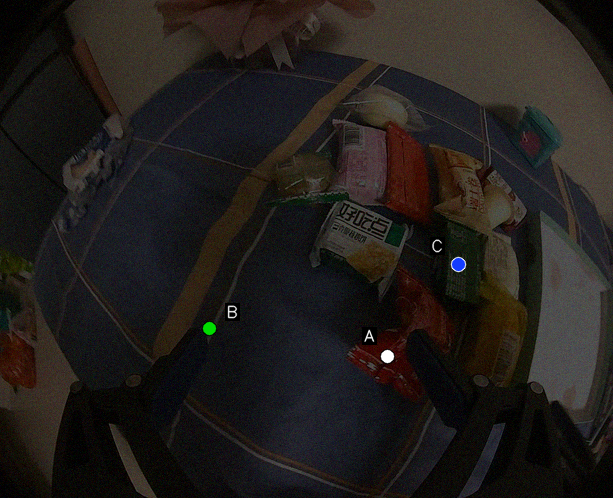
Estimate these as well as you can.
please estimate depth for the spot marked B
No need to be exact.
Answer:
183 millimeters
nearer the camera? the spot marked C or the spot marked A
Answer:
the spot marked A
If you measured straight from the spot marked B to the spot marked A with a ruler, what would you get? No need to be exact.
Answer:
142 millimeters
